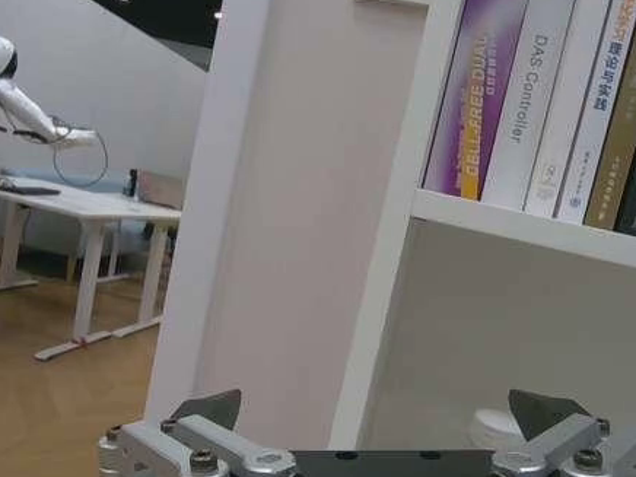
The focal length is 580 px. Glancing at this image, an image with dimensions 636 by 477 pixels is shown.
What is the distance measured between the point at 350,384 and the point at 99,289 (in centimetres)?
402.3

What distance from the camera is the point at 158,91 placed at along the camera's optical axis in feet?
18.557

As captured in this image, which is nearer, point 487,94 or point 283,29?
point 487,94

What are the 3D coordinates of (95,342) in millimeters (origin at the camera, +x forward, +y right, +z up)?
(3092, -1184, -555)

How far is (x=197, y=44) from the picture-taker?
6.188 meters

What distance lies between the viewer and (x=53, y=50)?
437.2 centimetres

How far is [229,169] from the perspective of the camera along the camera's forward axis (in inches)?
25.15

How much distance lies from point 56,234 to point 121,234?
536 mm

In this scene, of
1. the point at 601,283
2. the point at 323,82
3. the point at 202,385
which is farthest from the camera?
the point at 202,385

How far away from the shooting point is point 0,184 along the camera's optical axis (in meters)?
3.120

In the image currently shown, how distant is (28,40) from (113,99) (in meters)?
0.964

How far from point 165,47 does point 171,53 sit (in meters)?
0.123

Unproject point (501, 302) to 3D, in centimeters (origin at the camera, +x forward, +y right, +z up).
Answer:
(58.2, 18.9, -6.6)

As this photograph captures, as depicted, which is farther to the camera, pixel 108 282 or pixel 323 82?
pixel 108 282

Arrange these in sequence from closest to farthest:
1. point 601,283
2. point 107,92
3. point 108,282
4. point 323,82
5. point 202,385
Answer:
point 601,283 → point 323,82 → point 202,385 → point 108,282 → point 107,92

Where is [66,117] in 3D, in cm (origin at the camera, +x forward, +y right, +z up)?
(454.6, -192.7, 92.4)

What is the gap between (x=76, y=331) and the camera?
2.973 meters

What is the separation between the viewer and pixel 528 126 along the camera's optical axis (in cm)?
40.0

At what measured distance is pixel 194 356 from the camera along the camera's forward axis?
657mm

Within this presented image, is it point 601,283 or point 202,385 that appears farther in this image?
point 202,385

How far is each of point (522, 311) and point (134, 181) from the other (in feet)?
13.190

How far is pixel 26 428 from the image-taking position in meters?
2.094

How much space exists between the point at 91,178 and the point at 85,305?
200.6cm
